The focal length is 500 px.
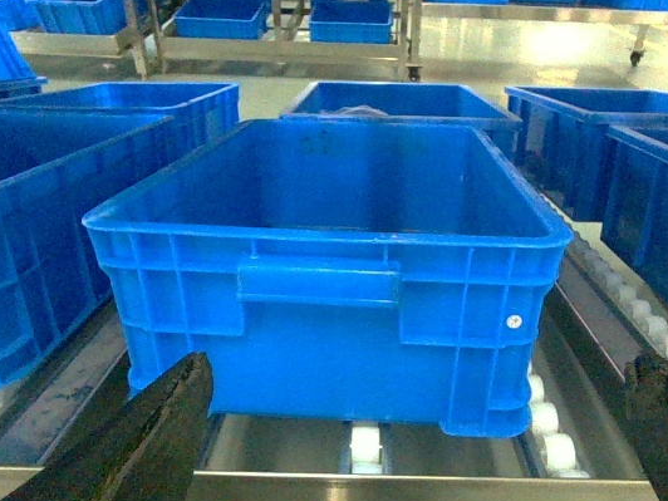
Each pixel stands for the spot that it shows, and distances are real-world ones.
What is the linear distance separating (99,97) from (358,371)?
0.973 metres

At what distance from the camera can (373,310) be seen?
1.088 feet

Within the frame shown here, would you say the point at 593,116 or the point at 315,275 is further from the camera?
the point at 593,116

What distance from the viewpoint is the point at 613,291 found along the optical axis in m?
0.603

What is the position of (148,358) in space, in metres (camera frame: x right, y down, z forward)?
(-0.135, 0.079, 0.377)

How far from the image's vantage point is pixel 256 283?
12.44 inches

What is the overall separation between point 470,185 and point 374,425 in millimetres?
372

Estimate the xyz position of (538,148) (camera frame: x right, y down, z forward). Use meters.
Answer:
(0.389, -0.194, 0.936)

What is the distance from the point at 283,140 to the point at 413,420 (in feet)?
1.526

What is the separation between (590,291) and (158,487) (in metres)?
0.575

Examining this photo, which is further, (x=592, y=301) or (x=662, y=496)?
(x=592, y=301)

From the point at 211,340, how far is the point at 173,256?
0.069 meters

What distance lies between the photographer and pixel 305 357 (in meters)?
0.355

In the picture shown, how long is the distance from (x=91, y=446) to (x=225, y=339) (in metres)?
0.287

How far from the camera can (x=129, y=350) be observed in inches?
14.86

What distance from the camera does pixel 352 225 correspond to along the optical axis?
2.448 feet

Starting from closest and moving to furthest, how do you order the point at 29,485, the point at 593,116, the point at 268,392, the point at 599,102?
1. the point at 29,485
2. the point at 268,392
3. the point at 593,116
4. the point at 599,102

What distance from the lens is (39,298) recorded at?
18.02 inches

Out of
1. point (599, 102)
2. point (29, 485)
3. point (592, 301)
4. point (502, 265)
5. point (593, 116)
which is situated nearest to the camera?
point (29, 485)

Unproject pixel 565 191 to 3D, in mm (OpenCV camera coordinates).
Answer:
(382, -98, 807)

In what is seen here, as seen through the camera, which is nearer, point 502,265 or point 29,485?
point 29,485

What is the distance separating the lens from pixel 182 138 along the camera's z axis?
0.795 metres

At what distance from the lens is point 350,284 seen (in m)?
0.309
